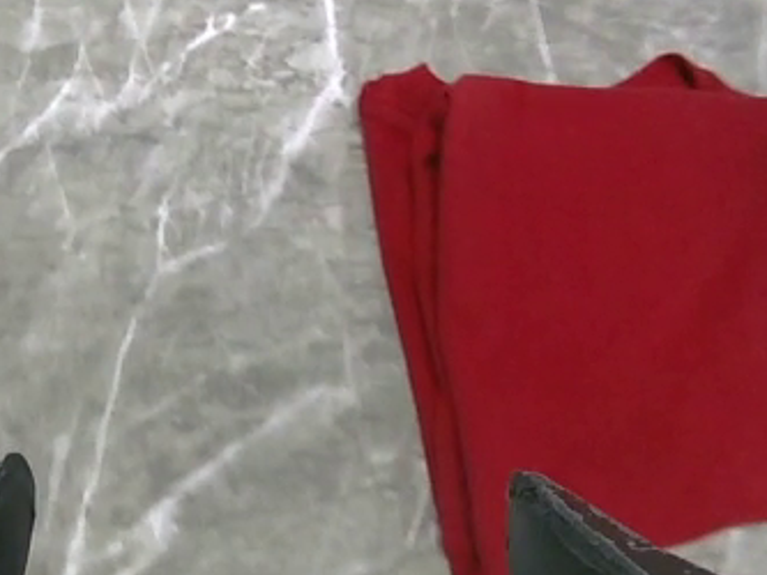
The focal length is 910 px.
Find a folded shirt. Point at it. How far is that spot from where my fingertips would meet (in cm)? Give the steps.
Where the fingertips would meet: at (267, 487), depth ≈ 14.9 cm
Folded shirt: at (652, 353), depth ≈ 39.9 cm
Forward = object depth − fingertip depth = 39.9 − 14.9 = 25.0 cm
Right of the fingertips ≈ 16.1 cm
Down from the fingertips ≈ -3.0 cm
Total distance = √(forward² + right² + down²) = √(25.0² + 16.1² + (-3.0)²) = 29.9 cm
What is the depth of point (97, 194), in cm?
33.7
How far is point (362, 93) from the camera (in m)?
0.378
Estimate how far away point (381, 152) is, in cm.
37.6
